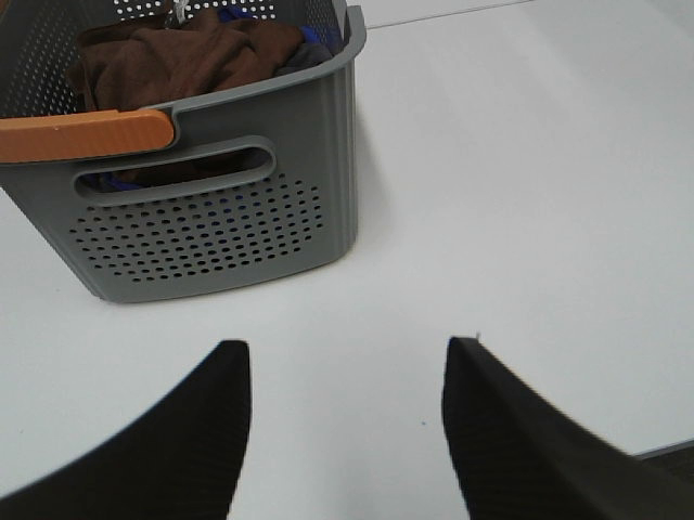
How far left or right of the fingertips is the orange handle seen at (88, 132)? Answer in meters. Left 0.135 meters
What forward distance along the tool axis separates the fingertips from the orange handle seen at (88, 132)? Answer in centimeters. 19.1 centimeters
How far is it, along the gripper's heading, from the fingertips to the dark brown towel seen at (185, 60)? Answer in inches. 13.3 inches
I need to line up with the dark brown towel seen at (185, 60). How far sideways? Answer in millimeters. Left 118 millimeters
